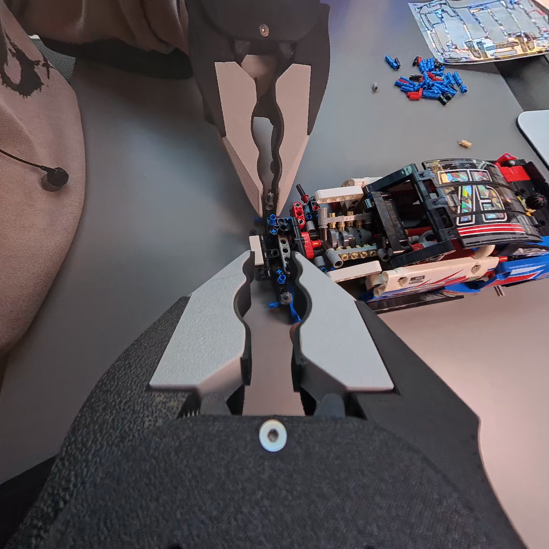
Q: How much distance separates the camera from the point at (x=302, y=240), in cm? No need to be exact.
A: 18 centimeters.
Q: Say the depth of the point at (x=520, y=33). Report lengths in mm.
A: 349 millimeters.
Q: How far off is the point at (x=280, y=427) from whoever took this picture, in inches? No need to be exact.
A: 2 inches.
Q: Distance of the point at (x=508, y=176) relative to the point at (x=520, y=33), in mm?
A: 347 millimeters.
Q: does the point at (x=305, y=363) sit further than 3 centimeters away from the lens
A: Yes.
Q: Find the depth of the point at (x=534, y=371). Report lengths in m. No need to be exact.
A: 0.20 meters.
